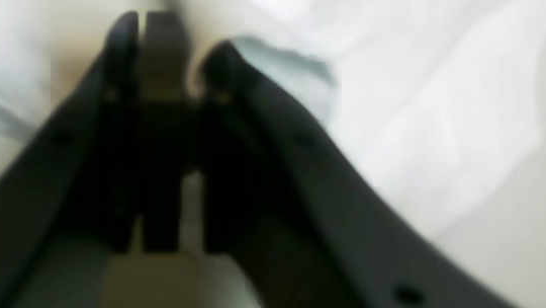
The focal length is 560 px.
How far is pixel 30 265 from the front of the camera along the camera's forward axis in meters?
0.06

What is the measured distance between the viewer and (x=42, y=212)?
0.07 m

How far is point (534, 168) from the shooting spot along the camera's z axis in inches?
8.40

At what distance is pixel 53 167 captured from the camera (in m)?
0.08

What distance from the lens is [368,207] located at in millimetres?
75

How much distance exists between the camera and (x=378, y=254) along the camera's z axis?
6.8 cm

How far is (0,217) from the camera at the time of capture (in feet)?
0.22
